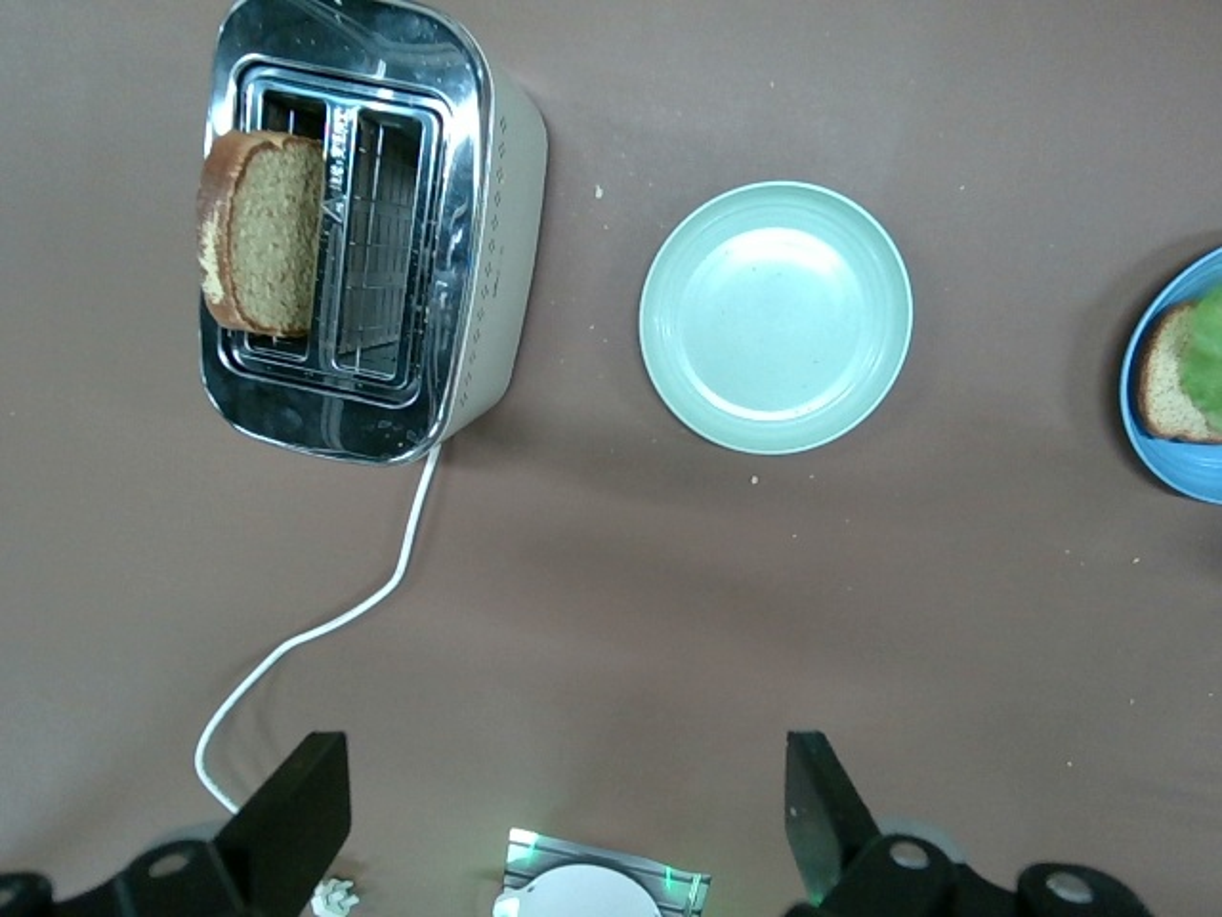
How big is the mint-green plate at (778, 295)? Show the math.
Real span ≈ 19.8 cm
Opposite edges: (776, 182), (776, 453)
Apparent span = 453 - 182 = 271 px
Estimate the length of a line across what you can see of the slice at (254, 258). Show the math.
Real span ≈ 9.9 cm
Opposite edges: (248, 331), (265, 133)
Apparent span = √((265 - 248)² + (331 - 133)²) = 199 px
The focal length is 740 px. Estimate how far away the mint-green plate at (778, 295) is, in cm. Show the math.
Depth = focal length × real span / apparent span = 740 × 19.8 / 271 = 54.1 cm
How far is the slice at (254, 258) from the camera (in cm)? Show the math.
Depth = focal length × real span / apparent span = 740 × 9.9 / 199 = 36.8 cm
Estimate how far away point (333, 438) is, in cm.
42.7
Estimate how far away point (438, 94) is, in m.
0.37
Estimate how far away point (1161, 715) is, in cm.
62.4
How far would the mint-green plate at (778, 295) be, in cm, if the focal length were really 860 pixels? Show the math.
Depth = focal length × real span / apparent span = 860 × 19.8 / 271 = 62.8 cm
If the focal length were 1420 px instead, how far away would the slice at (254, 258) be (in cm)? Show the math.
Depth = focal length × real span / apparent span = 1420 × 9.9 / 199 = 70.6 cm
